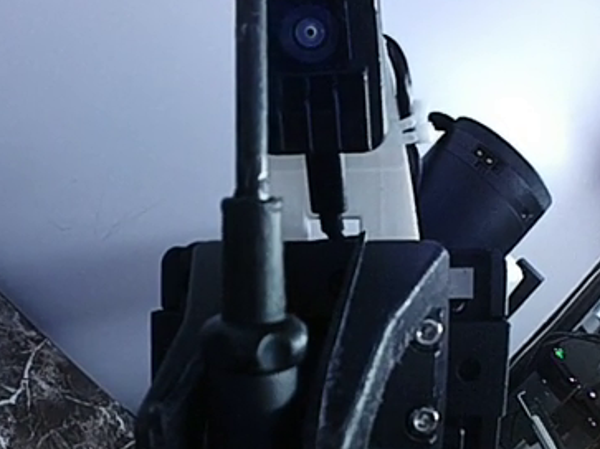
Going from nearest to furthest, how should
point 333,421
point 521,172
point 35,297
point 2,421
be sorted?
point 333,421 < point 521,172 < point 2,421 < point 35,297

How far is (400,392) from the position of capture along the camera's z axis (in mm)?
127

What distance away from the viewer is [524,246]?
777 millimetres

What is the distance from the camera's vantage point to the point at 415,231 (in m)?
0.171

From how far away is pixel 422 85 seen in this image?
74.0 cm

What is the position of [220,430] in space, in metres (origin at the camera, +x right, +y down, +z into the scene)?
(-0.011, 0.029, 0.076)

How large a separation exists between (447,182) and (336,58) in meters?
0.097

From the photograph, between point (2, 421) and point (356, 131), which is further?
point (2, 421)

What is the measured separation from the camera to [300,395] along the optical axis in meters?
0.079

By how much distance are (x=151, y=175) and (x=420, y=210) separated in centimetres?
55.9

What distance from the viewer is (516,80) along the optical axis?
749 mm

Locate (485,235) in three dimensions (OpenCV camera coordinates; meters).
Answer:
(0.073, 0.004, 0.216)

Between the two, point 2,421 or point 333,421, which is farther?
point 2,421

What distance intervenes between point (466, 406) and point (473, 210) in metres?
0.088

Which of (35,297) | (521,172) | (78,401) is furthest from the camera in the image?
(35,297)

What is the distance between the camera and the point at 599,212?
785 mm

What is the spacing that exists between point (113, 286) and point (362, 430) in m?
0.700

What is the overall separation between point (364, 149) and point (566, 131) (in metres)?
0.731

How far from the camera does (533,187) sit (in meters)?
0.214

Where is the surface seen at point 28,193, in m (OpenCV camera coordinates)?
(-0.365, -0.044, 0.706)

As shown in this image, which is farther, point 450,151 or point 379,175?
point 450,151

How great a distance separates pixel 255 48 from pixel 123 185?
0.672 metres

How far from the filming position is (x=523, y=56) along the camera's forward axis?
29.35 inches
